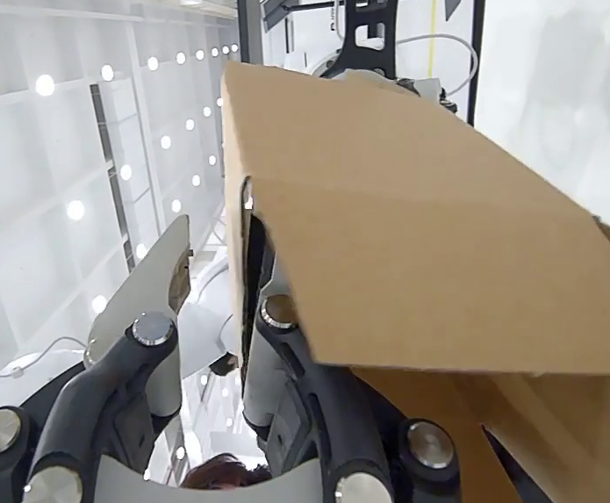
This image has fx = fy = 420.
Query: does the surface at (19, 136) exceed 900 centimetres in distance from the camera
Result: No.
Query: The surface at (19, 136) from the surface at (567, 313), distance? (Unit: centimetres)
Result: 474.2 centimetres.
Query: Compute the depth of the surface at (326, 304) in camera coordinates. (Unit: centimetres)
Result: 7.6 centimetres.
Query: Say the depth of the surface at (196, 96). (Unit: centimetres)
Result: 637.6 centimetres.
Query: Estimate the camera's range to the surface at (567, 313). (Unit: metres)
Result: 0.085 metres.
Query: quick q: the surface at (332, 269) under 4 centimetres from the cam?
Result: No.
